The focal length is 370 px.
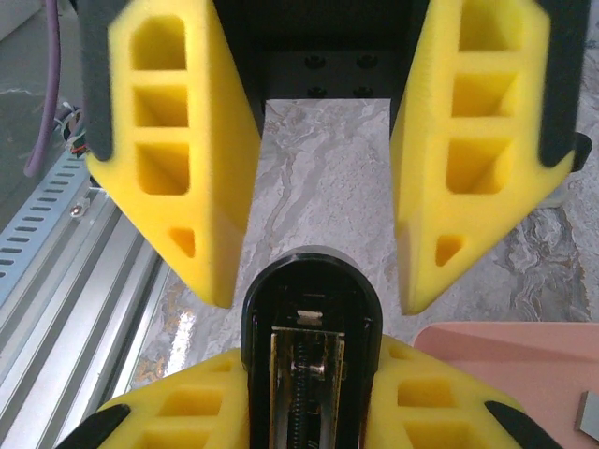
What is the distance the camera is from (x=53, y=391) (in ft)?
0.730

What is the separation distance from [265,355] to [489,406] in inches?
1.59

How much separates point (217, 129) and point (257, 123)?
46 millimetres

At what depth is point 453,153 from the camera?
0.068m

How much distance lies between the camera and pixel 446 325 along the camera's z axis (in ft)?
0.676

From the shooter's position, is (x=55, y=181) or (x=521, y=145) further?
(x=55, y=181)

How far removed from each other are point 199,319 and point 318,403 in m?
0.201

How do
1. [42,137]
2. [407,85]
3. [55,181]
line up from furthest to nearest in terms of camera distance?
[55,181], [42,137], [407,85]

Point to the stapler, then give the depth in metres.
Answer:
(312, 374), 0.067 metres

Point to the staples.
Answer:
(588, 414)

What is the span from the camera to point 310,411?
0.227 feet

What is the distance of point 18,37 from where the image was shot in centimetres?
51.5

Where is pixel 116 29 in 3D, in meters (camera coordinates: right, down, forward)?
(-0.034, -0.036, 0.066)

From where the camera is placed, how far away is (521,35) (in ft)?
0.201

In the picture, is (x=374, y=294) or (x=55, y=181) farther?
(x=55, y=181)

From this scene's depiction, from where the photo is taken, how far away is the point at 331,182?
1.119 ft

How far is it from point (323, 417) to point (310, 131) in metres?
0.348

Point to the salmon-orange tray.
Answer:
[505,360]

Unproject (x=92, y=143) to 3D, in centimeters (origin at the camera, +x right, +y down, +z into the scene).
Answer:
(-4.0, -1.6, 6.9)

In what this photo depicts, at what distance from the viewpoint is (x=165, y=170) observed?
0.254 feet
